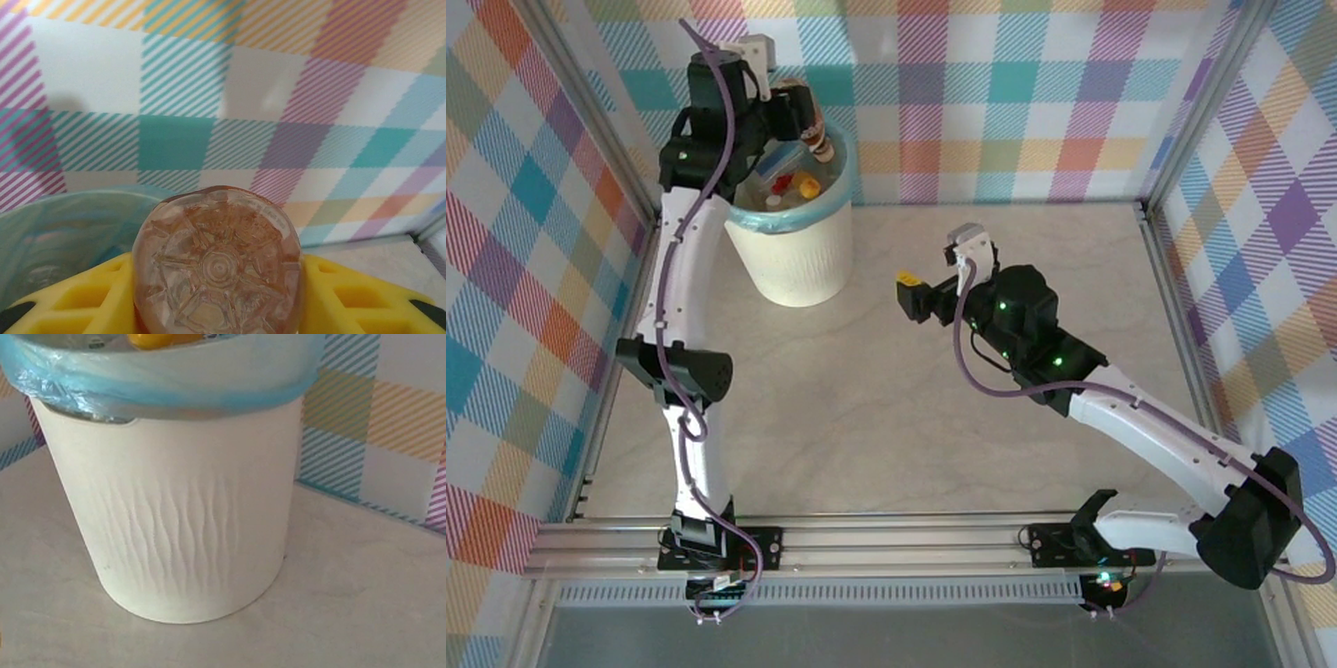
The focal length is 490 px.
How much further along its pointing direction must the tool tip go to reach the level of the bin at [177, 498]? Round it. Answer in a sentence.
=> The along-axis distance from the fingertips to the bin at [177, 498] works out to 25 cm.
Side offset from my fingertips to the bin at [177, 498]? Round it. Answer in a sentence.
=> The left/right displacement of the bin at [177, 498] relative to the tool tip is 4 cm left.
